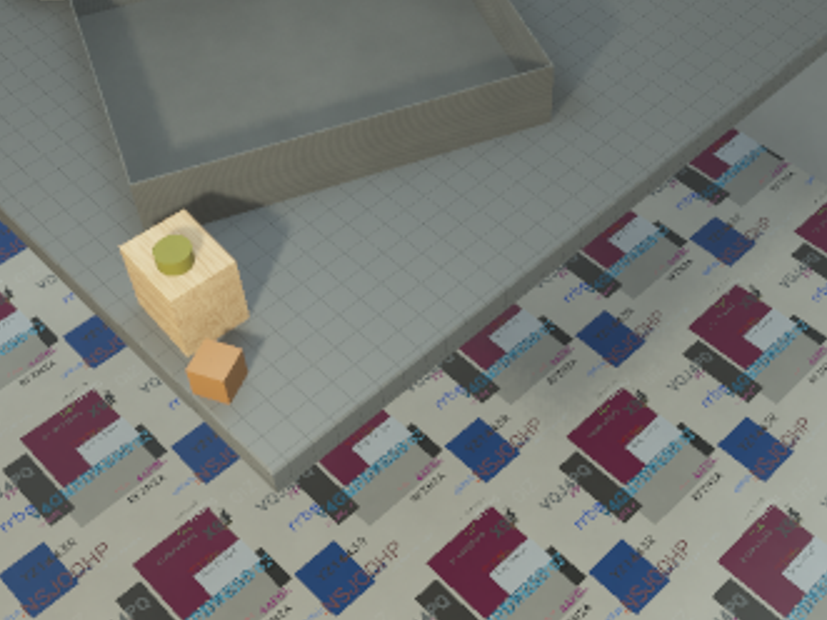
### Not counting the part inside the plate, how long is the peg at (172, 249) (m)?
0.014

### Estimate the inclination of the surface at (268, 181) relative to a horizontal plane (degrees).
90

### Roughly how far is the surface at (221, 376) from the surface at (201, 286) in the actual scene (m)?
0.067

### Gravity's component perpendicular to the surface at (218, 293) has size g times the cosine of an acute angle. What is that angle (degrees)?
90

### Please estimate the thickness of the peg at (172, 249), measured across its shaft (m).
0.028

